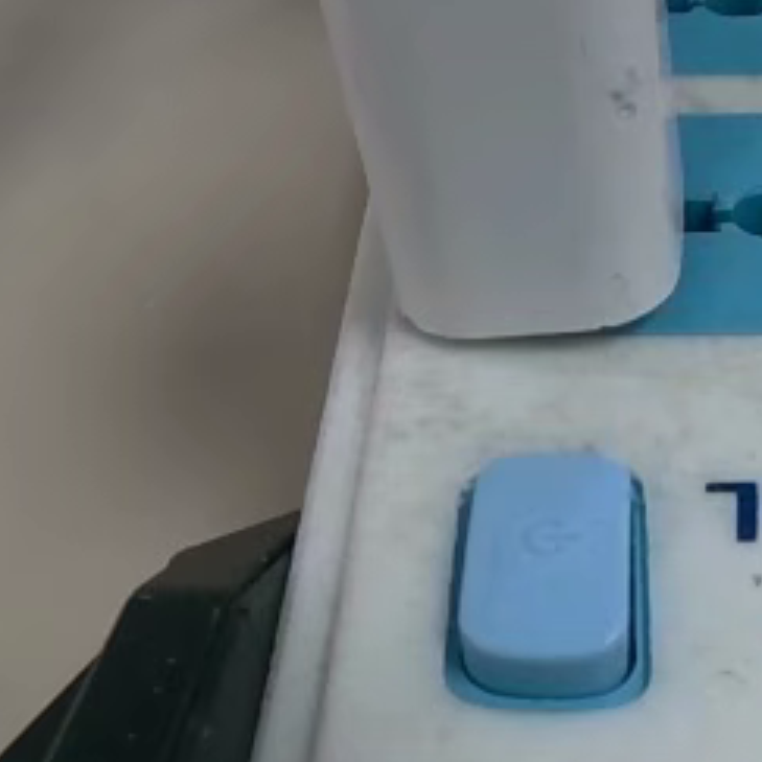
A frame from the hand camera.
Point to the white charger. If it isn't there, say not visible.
478,1
